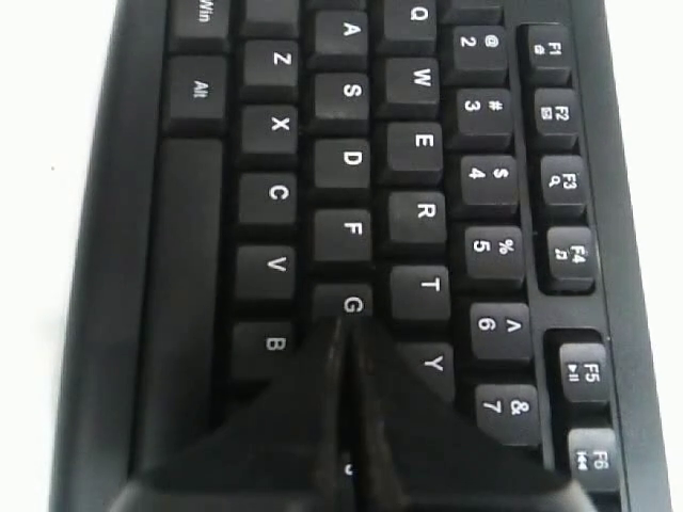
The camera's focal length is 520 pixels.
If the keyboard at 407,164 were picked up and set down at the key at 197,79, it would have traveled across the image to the left.
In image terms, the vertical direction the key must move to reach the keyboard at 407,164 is down.
